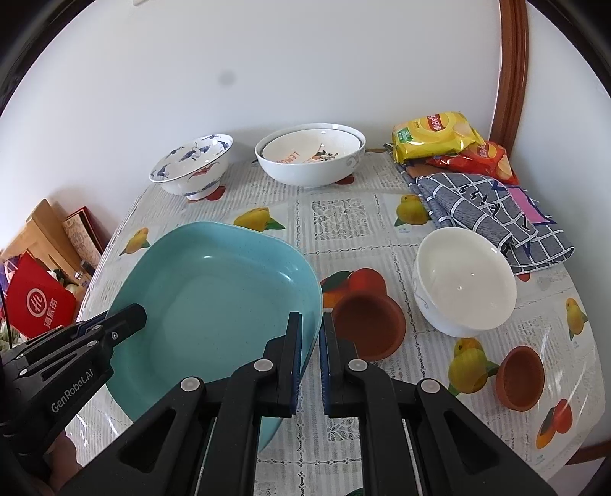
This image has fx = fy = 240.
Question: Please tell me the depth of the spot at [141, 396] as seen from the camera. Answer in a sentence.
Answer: The camera is separated from the spot at [141, 396] by 11.0 centimetres.

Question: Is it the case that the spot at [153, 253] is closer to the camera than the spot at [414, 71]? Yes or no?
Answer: Yes.

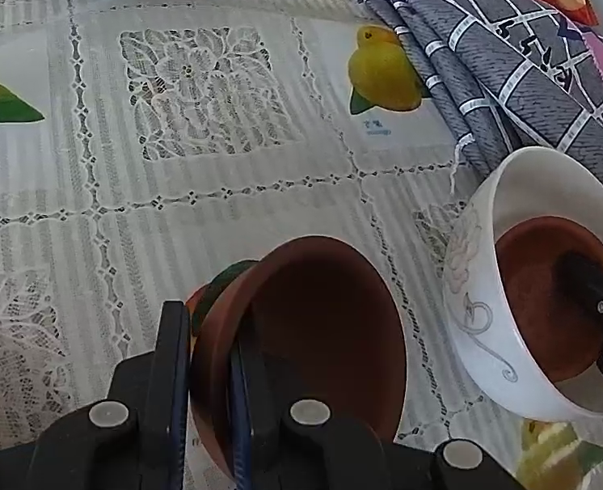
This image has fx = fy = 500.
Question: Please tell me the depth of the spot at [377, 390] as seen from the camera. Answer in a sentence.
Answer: The camera is separated from the spot at [377, 390] by 13.5 centimetres.

